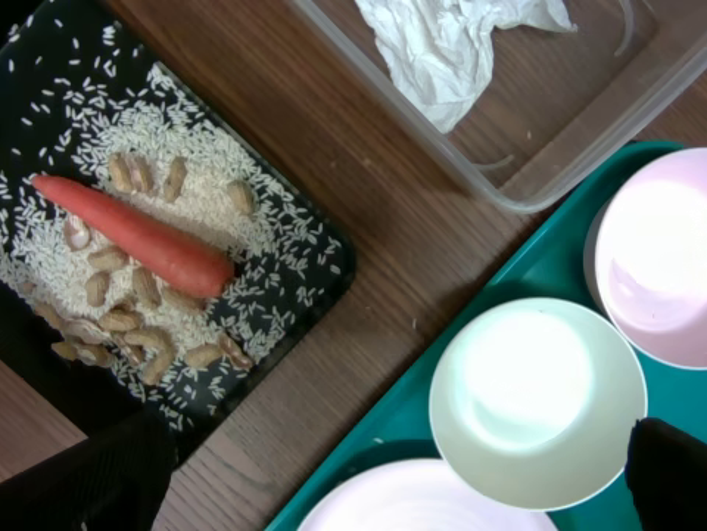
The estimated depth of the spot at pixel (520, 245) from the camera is 29.3cm.
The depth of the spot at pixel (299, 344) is 31.3cm.
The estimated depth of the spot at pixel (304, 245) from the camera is 30.4cm.
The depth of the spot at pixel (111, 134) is 31.0cm.
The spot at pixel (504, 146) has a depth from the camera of 28.9cm.
